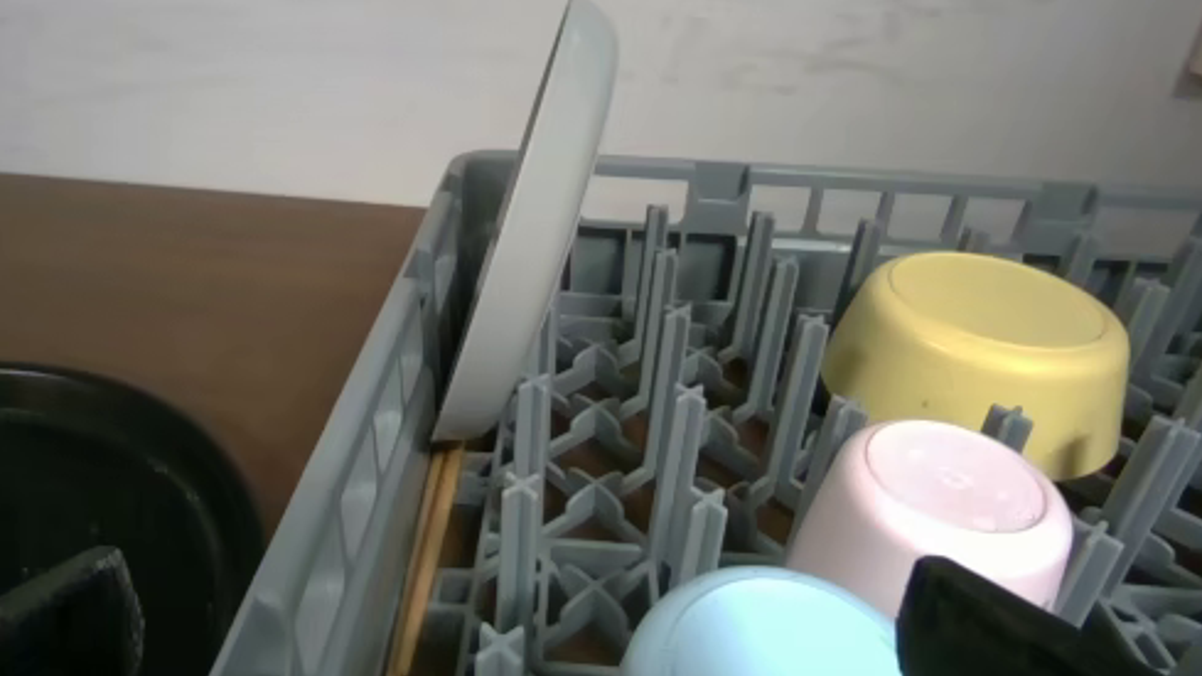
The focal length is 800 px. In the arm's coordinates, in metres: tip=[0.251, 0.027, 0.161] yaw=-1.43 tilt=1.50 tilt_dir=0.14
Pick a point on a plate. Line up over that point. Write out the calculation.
Plate: pixel (534, 207)
Spot straight below the gripper: below the image
Gap right in the image ≈ 0.006 m
Gap up in the image ≈ 0.170 m
Image right, in the arm's axes = (cos(yaw), sin(yaw)) = (cos(-1.43), sin(-1.43)) = (0.140, -0.990)
Image up, in the arm's axes = (-sin(yaw), cos(yaw)) = (0.990, 0.140)
Move = gap right × image right + gap up × image up = 0.006 × (0.140, -0.990) + 0.170 × (0.990, 0.140) = (0.169, 0.018) m
New position = tip + move = (0.251, 0.027) + (0.169, 0.018) = (0.420, 0.045) m
Length of the move = √(0.169² + 0.018²) = 0.170 m
Lined up before the move (within 0.02 m)? 0.170 ≥ 0.02, so no
